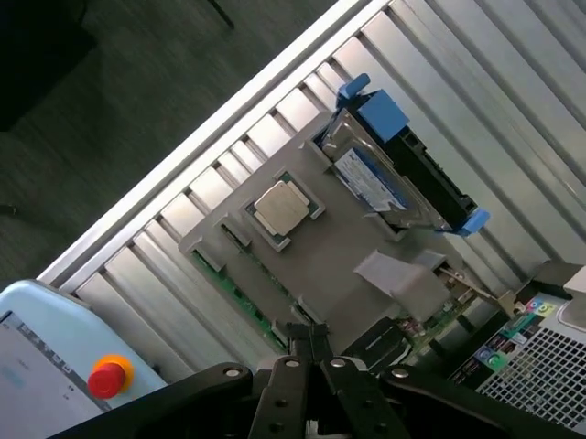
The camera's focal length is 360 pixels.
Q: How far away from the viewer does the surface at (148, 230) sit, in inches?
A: 14.5 in.
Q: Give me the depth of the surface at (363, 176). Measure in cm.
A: 28.5 cm.
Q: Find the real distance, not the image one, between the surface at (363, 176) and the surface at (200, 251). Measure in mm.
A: 167 mm.
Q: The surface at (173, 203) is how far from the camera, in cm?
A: 36.9 cm.
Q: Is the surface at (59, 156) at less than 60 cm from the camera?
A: No.
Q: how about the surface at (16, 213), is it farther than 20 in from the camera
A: Yes.
